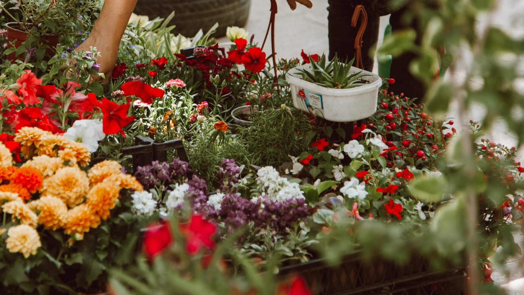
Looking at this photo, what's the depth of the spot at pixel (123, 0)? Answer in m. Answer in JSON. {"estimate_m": 2.94}
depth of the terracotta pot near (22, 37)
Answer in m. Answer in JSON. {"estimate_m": 3.00}
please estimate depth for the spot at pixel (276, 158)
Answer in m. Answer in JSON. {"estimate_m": 2.83}
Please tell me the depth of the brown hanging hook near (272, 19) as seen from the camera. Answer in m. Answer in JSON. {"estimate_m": 2.92}
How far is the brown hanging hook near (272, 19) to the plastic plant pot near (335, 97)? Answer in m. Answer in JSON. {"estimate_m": 0.37}
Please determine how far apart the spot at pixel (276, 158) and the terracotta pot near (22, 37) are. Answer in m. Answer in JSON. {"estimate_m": 0.78}
